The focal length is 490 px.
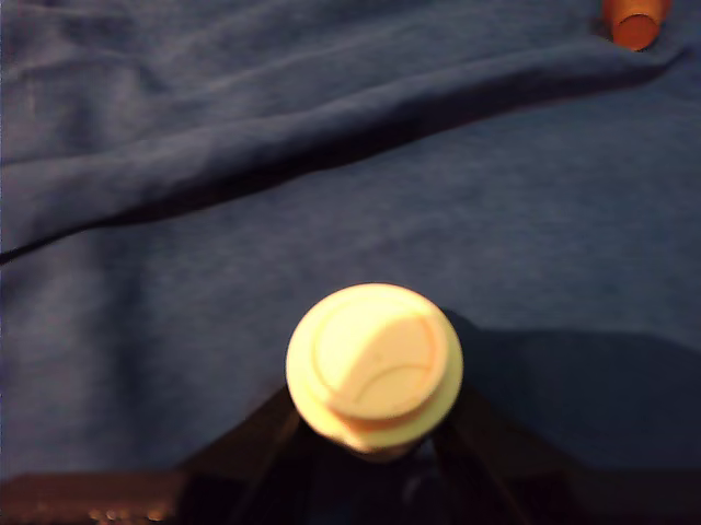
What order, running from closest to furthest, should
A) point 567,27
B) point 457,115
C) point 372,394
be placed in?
point 372,394, point 457,115, point 567,27

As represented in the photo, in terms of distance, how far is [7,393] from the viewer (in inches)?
4.62

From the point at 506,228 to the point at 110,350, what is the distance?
12.8cm

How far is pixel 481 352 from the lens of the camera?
0.473 ft

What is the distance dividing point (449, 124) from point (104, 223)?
0.129m

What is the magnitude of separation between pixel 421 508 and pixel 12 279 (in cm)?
12.0

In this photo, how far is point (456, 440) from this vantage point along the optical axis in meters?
0.096

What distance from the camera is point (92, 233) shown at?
0.465 feet

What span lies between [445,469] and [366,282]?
60 millimetres

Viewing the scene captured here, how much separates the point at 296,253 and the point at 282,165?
33 mm

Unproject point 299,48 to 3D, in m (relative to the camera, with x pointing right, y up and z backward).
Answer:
(-0.023, 0.092, -0.208)

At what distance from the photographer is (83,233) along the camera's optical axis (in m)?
0.141

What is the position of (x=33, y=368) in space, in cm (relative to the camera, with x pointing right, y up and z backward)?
(-7.8, -2.5, -12.1)

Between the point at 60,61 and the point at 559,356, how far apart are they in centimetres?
19.6

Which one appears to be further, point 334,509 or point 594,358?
point 594,358

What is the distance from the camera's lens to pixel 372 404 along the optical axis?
87 millimetres

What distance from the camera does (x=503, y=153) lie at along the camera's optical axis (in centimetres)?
19.2

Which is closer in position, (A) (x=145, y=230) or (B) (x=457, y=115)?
(A) (x=145, y=230)

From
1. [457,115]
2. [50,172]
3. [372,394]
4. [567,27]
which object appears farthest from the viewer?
[567,27]

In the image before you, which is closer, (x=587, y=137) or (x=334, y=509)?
(x=334, y=509)

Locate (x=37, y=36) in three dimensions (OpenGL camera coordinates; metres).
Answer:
(-0.116, 0.085, -0.181)

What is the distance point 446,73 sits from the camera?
18.6cm

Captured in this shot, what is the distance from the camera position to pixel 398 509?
0.119 meters
